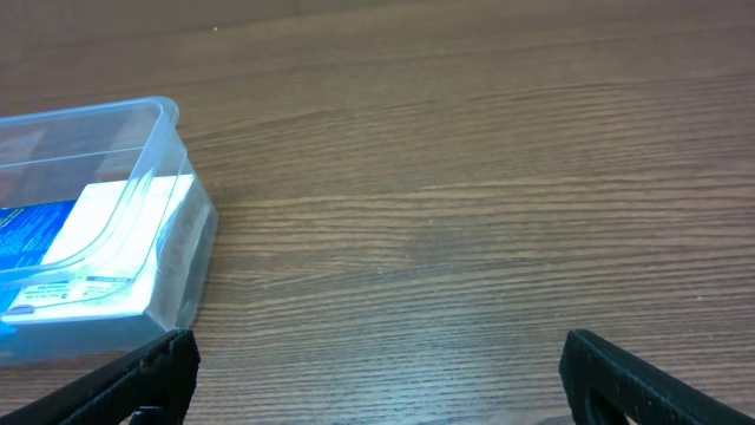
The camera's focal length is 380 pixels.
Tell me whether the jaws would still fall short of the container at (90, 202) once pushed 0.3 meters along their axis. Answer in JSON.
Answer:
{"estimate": false}
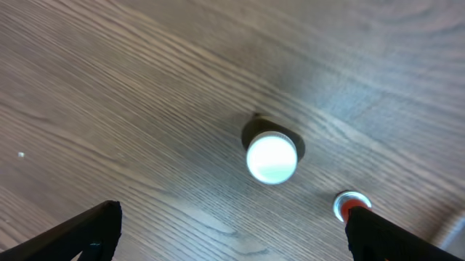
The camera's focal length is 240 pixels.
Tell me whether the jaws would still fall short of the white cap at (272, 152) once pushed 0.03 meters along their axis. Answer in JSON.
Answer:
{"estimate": true}
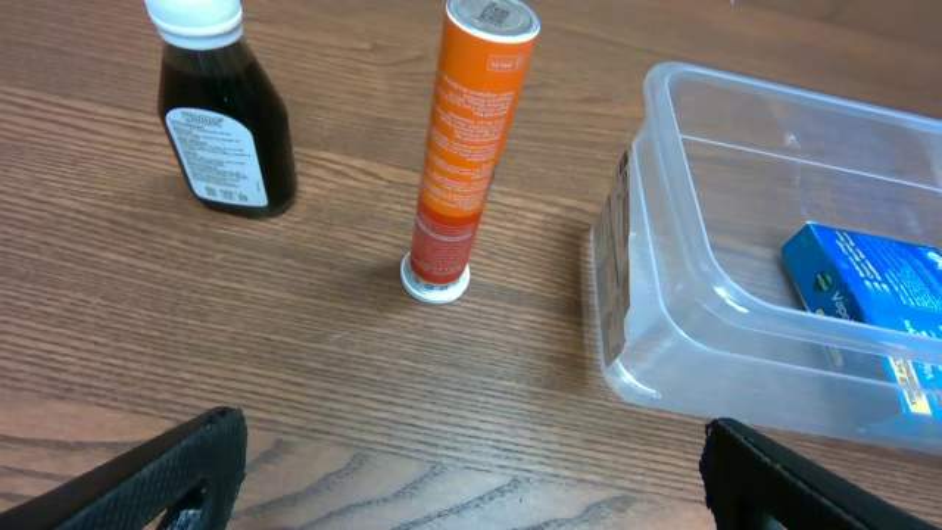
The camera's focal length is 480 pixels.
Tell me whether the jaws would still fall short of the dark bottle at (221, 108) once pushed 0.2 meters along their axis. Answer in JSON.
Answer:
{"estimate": false}
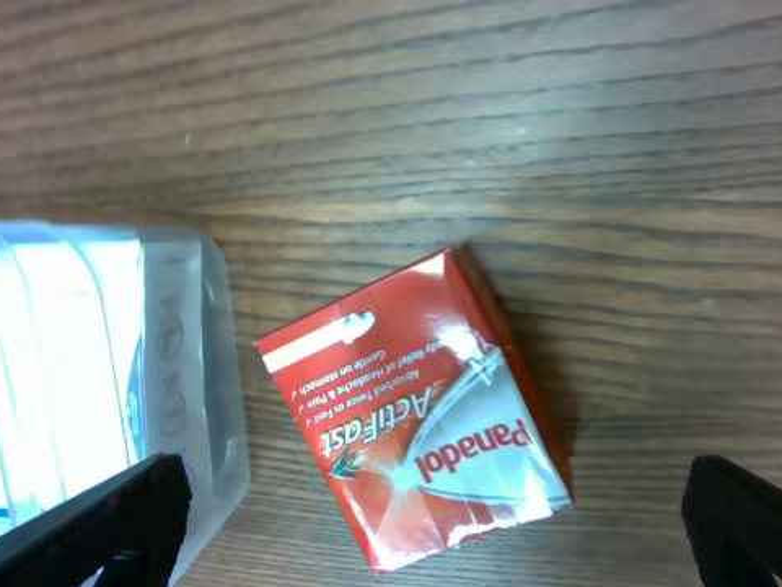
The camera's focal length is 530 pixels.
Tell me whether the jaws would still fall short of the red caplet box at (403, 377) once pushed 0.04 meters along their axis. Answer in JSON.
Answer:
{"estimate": true}
